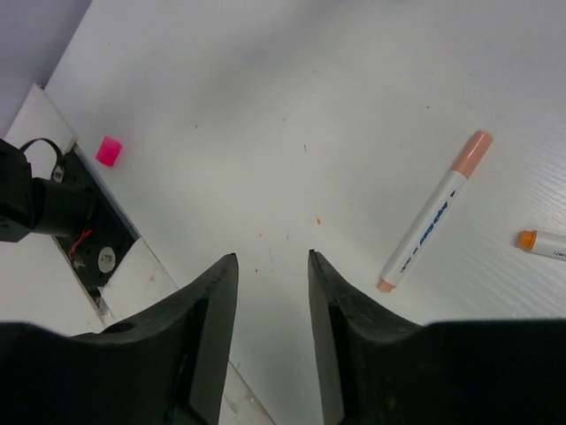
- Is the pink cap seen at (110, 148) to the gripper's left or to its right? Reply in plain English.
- To bring the tool in line with the pink cap seen at (110, 148), nudge it left.
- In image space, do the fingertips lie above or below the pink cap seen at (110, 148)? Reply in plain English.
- The fingertips appear below the pink cap seen at (110, 148) in the picture.
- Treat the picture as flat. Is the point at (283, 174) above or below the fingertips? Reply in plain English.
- In the picture, the point at (283, 174) is above the fingertips.
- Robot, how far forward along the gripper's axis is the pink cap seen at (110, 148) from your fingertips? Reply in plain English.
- The axial distance from the jaws to the pink cap seen at (110, 148) is 24.8 cm.
